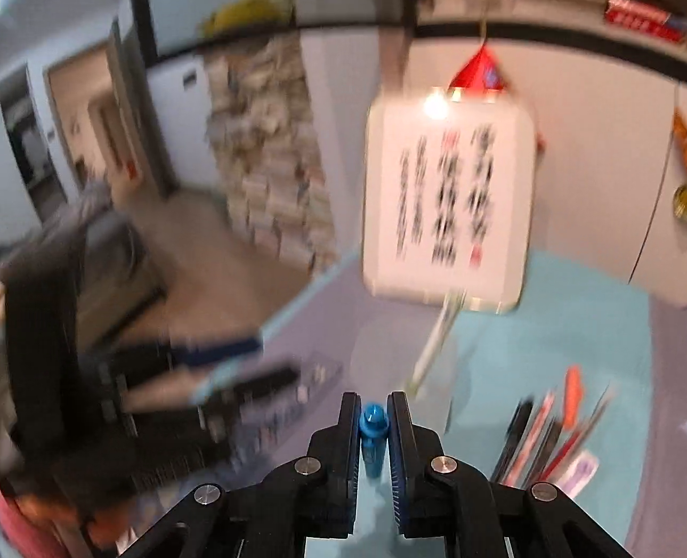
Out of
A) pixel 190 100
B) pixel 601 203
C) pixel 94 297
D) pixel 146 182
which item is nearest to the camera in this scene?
pixel 601 203

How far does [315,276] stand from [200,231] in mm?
1086

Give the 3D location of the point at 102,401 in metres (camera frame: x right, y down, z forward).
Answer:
(-0.113, 0.052, 0.114)

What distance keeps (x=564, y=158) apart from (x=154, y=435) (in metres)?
0.656

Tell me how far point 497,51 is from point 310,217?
2.792 feet

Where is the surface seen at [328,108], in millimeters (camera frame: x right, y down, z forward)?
(-44, -411, 719)

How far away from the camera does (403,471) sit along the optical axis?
0.072 meters

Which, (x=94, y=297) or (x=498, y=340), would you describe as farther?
(x=94, y=297)

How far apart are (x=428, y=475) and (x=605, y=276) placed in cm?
45.7

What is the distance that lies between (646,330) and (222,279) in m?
1.540

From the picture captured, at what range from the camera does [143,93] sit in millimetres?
2416

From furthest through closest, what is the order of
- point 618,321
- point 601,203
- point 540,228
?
point 540,228
point 601,203
point 618,321

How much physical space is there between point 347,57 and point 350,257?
0.466 meters

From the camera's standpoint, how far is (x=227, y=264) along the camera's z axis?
1580 millimetres

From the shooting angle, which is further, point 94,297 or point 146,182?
point 146,182

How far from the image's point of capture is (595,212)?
1.541 feet

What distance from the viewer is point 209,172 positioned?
2389 millimetres

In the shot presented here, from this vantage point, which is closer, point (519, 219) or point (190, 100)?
point (519, 219)

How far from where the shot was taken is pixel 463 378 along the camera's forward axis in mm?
288

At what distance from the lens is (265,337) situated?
0.376m

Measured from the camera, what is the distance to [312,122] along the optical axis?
0.894 m

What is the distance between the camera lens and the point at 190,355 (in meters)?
0.184

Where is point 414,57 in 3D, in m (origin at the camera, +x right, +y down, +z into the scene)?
(0.133, -0.464, 0.556)
